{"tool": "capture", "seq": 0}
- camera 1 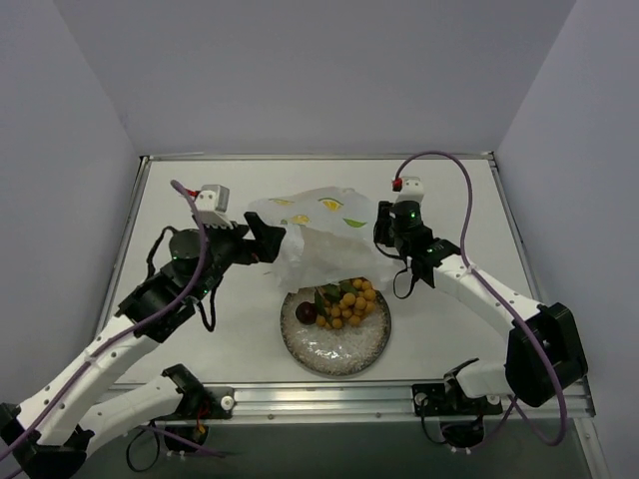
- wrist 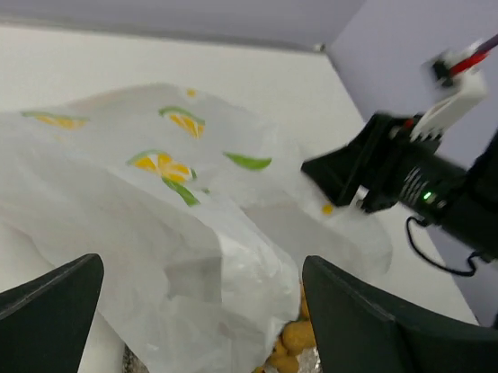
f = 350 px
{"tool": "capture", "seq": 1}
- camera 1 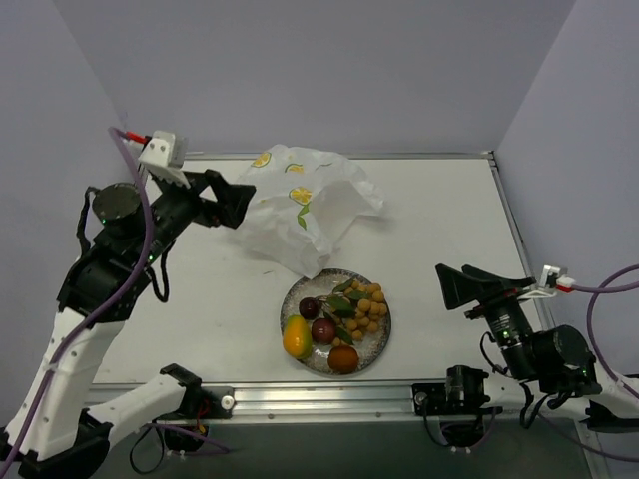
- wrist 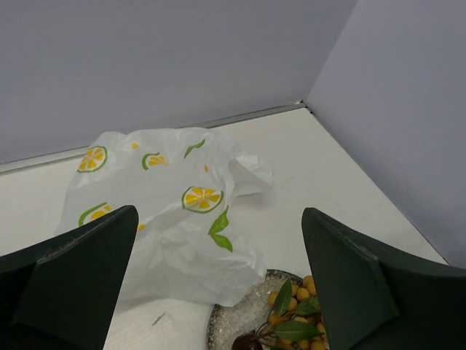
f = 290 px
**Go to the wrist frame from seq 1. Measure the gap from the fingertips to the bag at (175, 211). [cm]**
27.4cm

